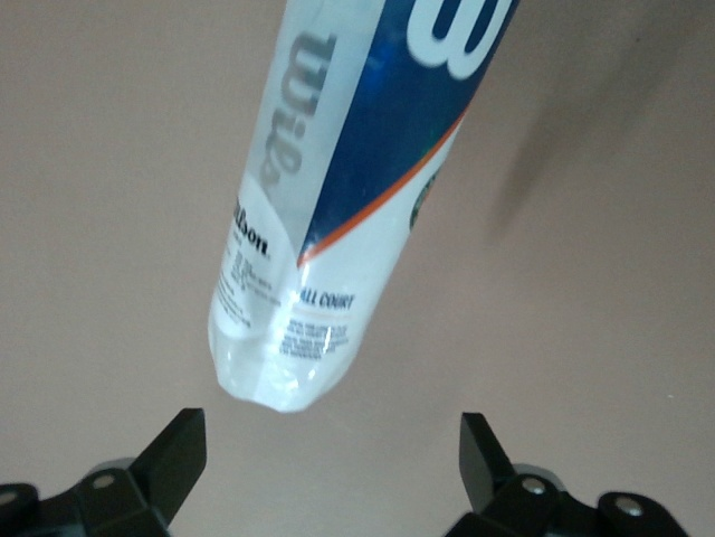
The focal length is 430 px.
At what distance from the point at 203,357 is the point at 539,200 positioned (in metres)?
0.221

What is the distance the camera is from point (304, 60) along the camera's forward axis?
136 millimetres

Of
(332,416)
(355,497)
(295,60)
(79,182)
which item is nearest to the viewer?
(295,60)

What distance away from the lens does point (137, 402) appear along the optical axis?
0.303m

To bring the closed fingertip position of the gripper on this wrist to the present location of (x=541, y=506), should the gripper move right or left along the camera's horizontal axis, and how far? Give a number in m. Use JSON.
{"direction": "right", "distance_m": 0.051}

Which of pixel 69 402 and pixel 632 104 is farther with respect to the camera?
pixel 69 402

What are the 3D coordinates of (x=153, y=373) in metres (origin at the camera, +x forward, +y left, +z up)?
(0.290, 0.139, -0.067)

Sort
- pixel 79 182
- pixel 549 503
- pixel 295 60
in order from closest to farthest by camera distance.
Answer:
pixel 549 503
pixel 295 60
pixel 79 182

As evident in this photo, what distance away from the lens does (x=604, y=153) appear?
206 millimetres

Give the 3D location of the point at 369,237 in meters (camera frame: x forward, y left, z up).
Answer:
(0.160, -0.003, 0.013)

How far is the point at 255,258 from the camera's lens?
0.168 metres

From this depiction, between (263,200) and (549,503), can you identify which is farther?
(263,200)

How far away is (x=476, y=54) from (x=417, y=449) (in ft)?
0.848

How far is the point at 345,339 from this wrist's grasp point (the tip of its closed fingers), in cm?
4.2

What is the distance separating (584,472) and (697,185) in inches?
8.26

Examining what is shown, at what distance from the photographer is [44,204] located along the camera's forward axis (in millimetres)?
236

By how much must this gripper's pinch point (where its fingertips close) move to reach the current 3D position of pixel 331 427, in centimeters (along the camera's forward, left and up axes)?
(13.9, 1.0, -4.6)

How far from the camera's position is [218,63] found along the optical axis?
19.8 centimetres

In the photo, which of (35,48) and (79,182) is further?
(79,182)

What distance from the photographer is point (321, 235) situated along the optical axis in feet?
0.511

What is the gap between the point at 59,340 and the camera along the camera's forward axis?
281 millimetres

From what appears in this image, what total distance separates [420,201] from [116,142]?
160mm

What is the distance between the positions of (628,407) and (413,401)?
138 mm

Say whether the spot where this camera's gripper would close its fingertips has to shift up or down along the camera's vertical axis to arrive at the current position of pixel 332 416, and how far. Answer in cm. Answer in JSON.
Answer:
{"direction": "down", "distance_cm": 3.6}

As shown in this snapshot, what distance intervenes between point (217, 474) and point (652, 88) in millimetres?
370

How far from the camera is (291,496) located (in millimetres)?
341

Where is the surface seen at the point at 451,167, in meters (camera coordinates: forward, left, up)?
(0.214, -0.045, 0.052)
